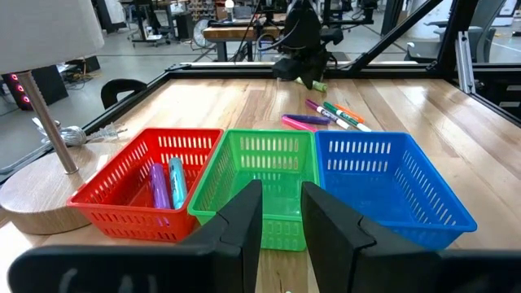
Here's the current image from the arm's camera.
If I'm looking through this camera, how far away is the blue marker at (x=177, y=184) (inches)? 12 in
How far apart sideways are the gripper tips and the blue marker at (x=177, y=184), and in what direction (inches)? 4 in to the left
